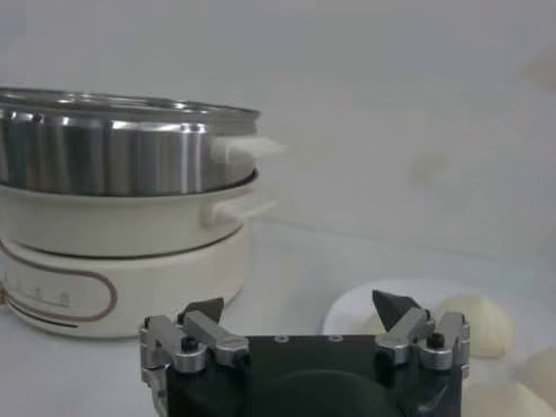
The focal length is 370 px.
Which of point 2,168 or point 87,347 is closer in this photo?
point 2,168

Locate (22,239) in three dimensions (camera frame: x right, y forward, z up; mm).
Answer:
(-234, 341, -29)

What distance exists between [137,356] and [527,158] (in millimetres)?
639

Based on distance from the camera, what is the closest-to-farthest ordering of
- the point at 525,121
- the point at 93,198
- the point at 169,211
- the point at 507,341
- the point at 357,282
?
the point at 93,198
the point at 169,211
the point at 507,341
the point at 357,282
the point at 525,121

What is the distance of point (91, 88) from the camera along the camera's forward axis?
30.88 inches

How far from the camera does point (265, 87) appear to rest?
69.9cm

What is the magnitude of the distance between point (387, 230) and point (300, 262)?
7.87 inches

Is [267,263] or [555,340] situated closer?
[555,340]

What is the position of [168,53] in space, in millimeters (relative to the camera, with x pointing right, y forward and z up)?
(-214, 734, 301)

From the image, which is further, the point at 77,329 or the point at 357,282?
the point at 357,282

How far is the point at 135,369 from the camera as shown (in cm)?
33.1

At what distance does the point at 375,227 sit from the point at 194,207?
0.432 m

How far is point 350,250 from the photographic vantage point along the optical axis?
0.645 m

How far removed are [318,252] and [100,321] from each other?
372 millimetres

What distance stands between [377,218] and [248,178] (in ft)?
1.136

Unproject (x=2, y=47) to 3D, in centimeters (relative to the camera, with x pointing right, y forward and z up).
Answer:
(-59.3, 81.0, 34.7)

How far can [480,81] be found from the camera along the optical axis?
23.48 inches

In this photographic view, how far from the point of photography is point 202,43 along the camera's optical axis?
71.4 cm

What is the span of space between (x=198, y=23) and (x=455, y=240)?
2.042ft

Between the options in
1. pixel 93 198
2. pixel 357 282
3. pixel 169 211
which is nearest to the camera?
pixel 93 198

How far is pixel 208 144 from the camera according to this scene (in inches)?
13.66

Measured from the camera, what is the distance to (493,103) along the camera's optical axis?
599 mm

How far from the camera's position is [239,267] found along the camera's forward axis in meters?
0.450
